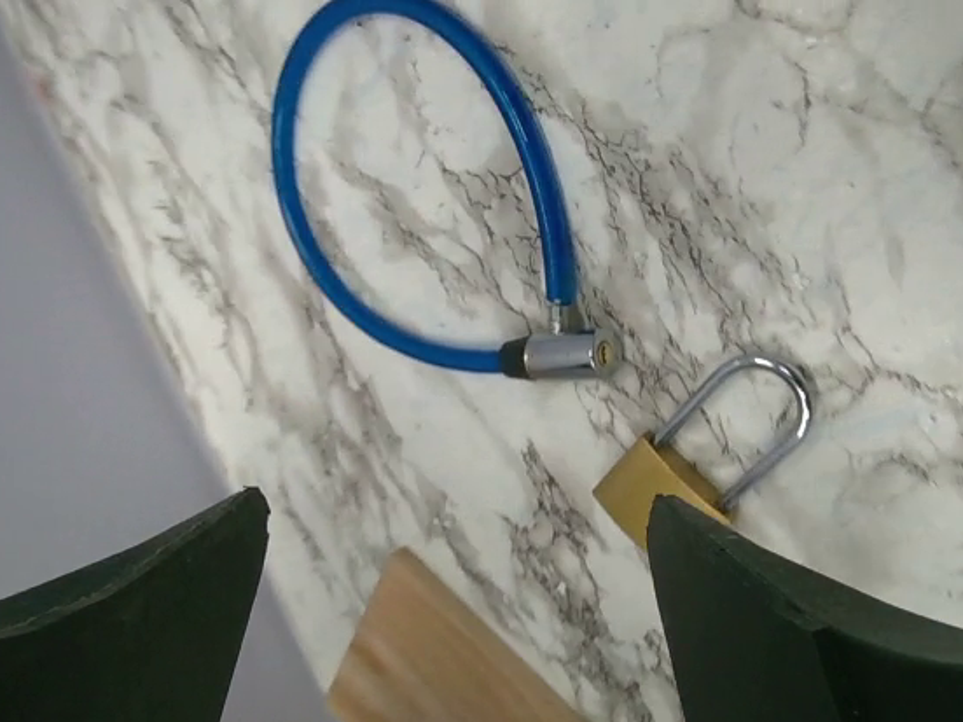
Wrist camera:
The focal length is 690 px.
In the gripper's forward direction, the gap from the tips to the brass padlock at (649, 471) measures 11.0 centimetres.
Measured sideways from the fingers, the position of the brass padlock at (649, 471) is 8.3 centimetres right.
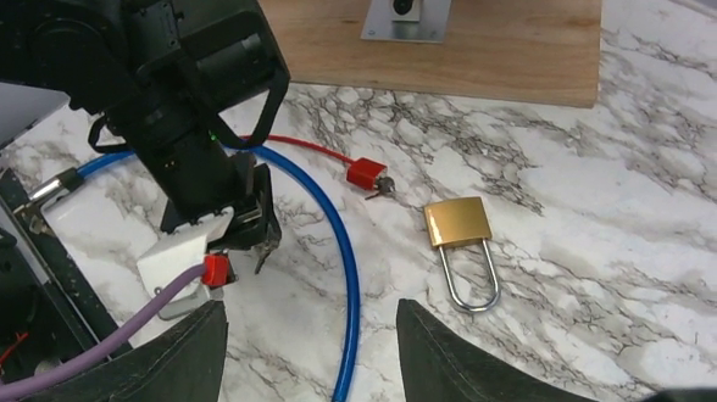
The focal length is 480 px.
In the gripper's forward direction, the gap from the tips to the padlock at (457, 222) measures 23.1 centimetres.
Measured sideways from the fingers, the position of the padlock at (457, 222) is 12.9 centimetres right.
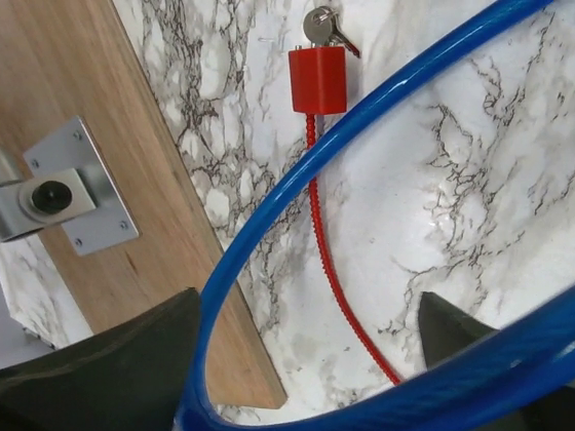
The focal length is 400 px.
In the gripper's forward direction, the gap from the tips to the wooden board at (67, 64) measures 20.4 centimetres.
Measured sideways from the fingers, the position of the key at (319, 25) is 0.3 centimetres right.
